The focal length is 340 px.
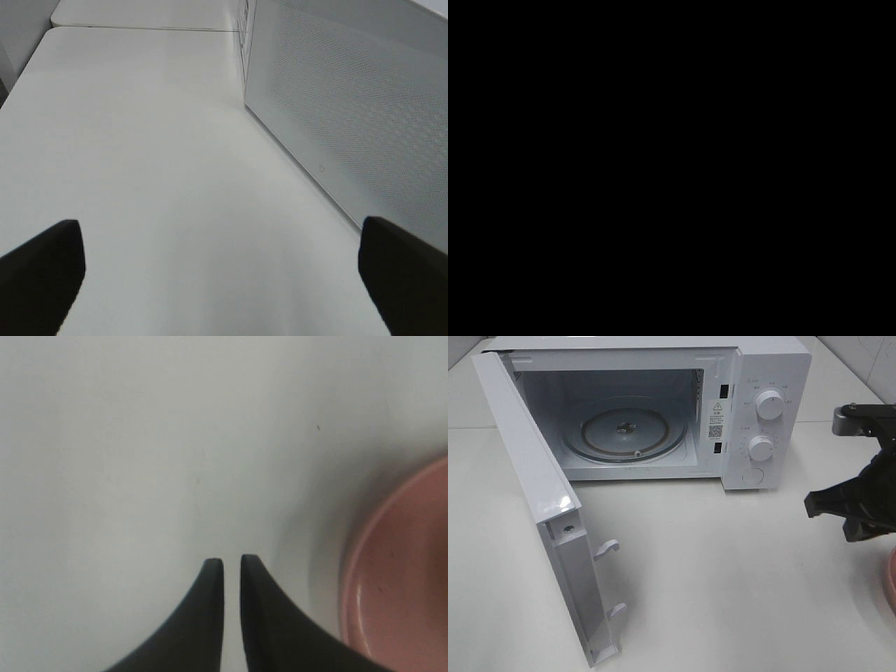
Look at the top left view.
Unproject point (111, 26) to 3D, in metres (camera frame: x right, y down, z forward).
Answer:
(-0.221, -0.251, 0.690)

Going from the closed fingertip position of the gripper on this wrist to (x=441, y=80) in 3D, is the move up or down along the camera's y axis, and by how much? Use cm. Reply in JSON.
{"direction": "up", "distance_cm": 8.5}

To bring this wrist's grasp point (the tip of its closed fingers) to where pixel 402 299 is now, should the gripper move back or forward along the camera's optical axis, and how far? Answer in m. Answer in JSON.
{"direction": "back", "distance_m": 0.023}

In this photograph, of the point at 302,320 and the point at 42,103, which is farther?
the point at 42,103

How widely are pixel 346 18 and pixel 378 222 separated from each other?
253mm

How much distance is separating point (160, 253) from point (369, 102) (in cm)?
25.7

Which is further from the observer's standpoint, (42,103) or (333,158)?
(42,103)

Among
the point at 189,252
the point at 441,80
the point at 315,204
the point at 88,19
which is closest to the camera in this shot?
the point at 441,80

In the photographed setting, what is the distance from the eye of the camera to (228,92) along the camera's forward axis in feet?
1.844

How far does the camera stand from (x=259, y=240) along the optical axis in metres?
0.382

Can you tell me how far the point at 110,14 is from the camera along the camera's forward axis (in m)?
0.721

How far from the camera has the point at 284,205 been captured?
1.362ft

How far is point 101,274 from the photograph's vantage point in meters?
0.348

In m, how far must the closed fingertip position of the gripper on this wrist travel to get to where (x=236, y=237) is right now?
0.270

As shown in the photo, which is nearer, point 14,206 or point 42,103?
point 14,206

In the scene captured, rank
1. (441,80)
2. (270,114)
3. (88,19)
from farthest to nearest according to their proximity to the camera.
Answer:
1. (88,19)
2. (270,114)
3. (441,80)

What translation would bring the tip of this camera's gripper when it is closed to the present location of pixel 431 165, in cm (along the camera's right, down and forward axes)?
(17.1, -2.1, 16.5)

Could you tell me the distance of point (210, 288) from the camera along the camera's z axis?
13.51 inches

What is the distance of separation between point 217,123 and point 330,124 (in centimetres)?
18.2

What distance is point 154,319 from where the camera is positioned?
32.1cm

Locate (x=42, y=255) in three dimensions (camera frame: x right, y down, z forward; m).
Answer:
(-0.049, 0.028, 0.094)

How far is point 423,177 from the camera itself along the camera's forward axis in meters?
0.297

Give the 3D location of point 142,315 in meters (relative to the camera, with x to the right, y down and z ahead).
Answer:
(-0.074, 0.151, 0.323)

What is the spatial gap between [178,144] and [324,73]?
21.6 centimetres

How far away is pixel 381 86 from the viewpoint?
0.997 ft

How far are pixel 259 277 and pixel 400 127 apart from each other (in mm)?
196

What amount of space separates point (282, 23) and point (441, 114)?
20.1cm
